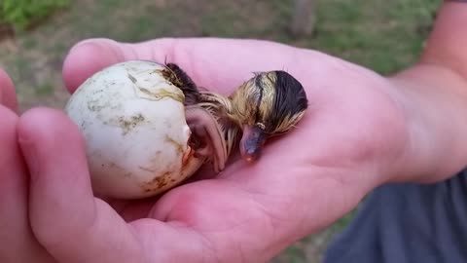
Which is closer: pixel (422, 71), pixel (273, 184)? pixel (273, 184)
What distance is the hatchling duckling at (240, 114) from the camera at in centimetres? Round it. 34
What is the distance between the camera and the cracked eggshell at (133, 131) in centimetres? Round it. 30
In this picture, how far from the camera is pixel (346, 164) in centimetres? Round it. 32
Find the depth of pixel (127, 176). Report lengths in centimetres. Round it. 30
